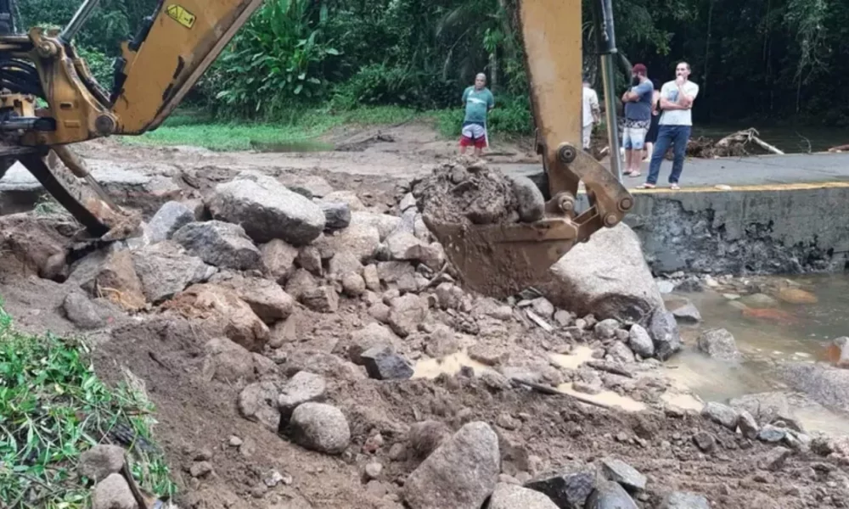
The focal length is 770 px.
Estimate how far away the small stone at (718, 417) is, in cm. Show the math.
Edge pixels: (704, 405), (738, 422)
True size ≈ 24.0 cm
Size in the image = √((738 - 704)² + (422 - 405)²) = 38 px
Distance from the camera = focal length × true size / size in the image = 770 × 24.0 / 38 = 486.3 cm
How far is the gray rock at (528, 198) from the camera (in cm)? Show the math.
Edge pixels: (519, 175), (533, 221)
True size ≈ 36.7 cm
Size in the image = √((533 - 519)² + (221 - 175)²) = 48 px
Distance from the camera = focal length × true size / size in the image = 770 × 36.7 / 48 = 588.7 cm
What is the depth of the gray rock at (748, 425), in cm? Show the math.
Edge pixels: (739, 409), (755, 438)
True size ≈ 20.5 cm
Size in the image = √((755 - 739)² + (438 - 409)²) = 33 px
Distance from the camera = focal length × true size / size in the image = 770 × 20.5 / 33 = 478.3 cm
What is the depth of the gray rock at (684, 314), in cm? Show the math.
Edge pixels: (671, 312), (700, 312)
True size ≈ 26.6 cm
Size in the image = 700 - 671 = 29 px
Distance from the camera = focal length × true size / size in the image = 770 × 26.6 / 29 = 706.3 cm
